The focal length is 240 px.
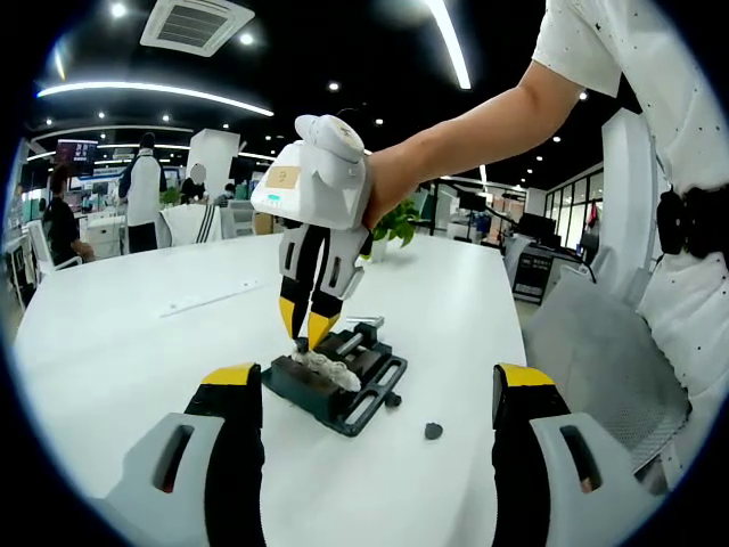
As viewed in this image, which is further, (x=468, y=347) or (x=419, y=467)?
(x=468, y=347)

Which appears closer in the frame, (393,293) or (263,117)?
(393,293)

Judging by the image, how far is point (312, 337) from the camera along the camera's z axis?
0.724 feet

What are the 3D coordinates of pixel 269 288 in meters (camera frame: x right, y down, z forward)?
(-0.244, 0.053, 0.525)

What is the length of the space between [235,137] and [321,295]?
6282 millimetres

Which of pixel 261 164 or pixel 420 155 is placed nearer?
pixel 420 155

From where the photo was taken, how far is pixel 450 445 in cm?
18.4

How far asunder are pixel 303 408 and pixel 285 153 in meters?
0.235

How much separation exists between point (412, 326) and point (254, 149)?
6462mm

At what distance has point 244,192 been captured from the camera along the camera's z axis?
3616 millimetres

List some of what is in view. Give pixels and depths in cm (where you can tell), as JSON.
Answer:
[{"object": "counter", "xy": [137, 342]}, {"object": "loose stopper", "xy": [434, 432], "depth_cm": 19.4}]

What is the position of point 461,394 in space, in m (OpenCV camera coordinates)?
(0.112, 0.164, 0.262)

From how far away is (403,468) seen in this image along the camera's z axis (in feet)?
0.515

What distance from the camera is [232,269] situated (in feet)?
2.020

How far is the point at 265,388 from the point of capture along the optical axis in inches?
9.24

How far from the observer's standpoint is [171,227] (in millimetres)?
773

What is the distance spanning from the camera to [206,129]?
398.2 centimetres

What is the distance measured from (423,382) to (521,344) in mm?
238
